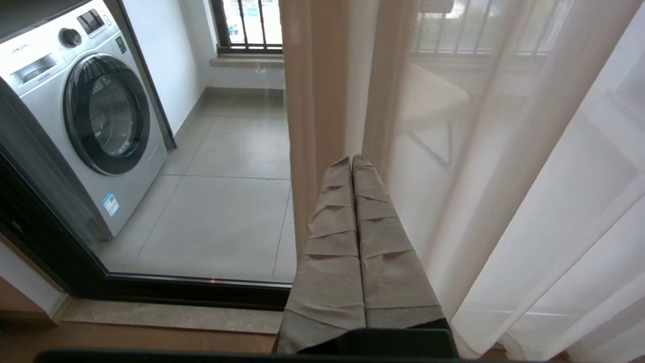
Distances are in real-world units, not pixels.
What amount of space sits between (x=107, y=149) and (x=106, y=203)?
0.700 ft

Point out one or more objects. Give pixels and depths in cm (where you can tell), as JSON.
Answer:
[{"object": "stone sill", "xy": [167, 315], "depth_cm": 112.9}, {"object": "sheer", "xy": [529, 177]}]

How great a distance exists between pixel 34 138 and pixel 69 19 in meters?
0.43

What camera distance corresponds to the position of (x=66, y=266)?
42.52 inches

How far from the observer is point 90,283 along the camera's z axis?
1153mm

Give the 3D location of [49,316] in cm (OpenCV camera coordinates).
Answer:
(-91.6, 42.8, 107.9)

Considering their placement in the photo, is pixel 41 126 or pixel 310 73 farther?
pixel 41 126

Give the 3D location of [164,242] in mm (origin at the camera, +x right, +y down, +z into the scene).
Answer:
(-681, 234, 1379)

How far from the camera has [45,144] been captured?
1.01 meters

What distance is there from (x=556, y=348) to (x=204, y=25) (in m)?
2.20

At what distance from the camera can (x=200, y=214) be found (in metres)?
1.48

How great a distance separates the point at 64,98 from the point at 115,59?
29.6cm

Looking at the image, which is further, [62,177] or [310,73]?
[62,177]

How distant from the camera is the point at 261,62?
203.1 centimetres

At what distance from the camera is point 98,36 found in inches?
46.79

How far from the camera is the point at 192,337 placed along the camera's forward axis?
1.07 metres

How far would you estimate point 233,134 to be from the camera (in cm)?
188.0

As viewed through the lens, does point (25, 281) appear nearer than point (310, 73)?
No
